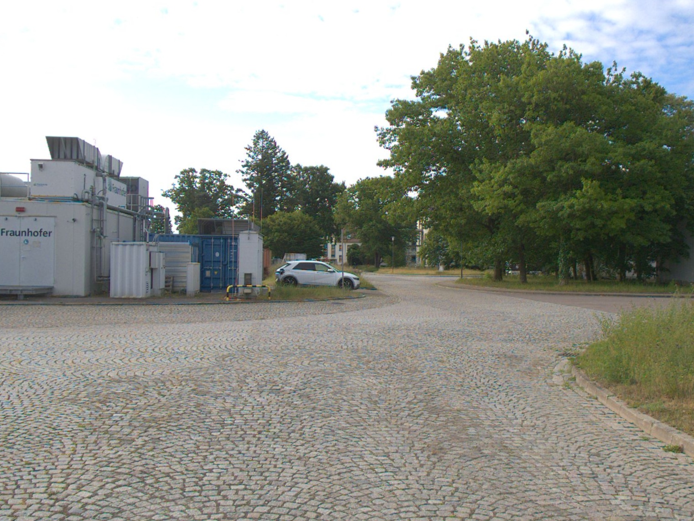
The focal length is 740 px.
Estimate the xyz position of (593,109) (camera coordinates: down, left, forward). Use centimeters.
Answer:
(-918, -1583, 4700)

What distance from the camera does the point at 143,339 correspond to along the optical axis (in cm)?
1466

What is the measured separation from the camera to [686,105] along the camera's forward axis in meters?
51.0

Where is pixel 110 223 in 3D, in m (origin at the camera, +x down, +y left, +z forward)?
(-1.56, 10.28, 32.16)

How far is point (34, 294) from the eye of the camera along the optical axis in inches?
1044

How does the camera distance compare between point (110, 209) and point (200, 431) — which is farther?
point (110, 209)

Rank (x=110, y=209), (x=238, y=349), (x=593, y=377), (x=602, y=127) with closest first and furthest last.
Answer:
1. (x=593, y=377)
2. (x=238, y=349)
3. (x=110, y=209)
4. (x=602, y=127)

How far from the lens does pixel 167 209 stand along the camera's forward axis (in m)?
40.6

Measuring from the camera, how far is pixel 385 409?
814cm

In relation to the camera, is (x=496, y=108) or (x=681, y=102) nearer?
(x=496, y=108)

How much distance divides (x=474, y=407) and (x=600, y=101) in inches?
1518

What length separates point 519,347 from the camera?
15783 millimetres

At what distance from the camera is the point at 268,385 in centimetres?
958

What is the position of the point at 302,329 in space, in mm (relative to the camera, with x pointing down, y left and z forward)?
(1578, 1069, 17677)

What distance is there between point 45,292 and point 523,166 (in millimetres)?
26516

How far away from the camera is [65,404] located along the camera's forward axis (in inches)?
312

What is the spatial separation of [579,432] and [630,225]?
38464 mm

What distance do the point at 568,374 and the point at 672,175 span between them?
119 feet

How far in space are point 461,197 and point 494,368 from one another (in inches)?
1480

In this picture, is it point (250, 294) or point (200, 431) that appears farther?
point (250, 294)

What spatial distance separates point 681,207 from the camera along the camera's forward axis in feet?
156

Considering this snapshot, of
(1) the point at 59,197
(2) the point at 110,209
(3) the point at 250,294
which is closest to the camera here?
(1) the point at 59,197

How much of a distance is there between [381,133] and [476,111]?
1082 centimetres
